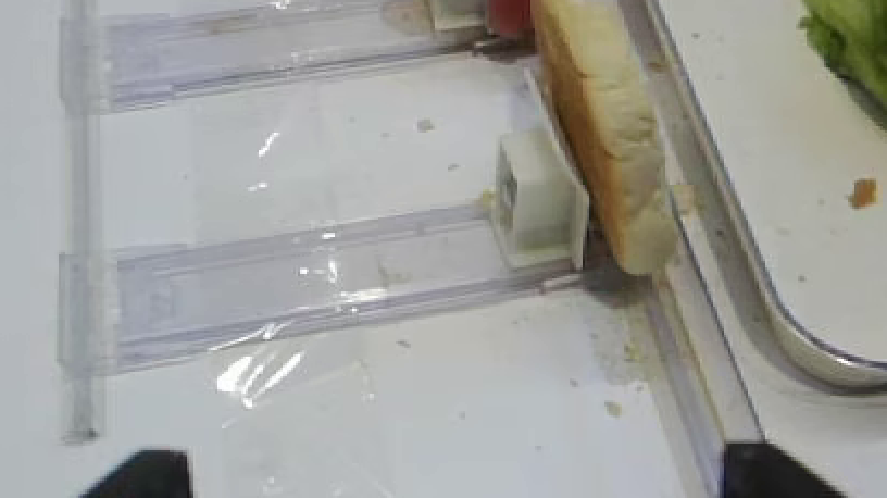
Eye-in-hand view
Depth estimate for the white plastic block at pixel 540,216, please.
Roughly 302 mm
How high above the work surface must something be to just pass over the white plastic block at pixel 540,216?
Roughly 48 mm
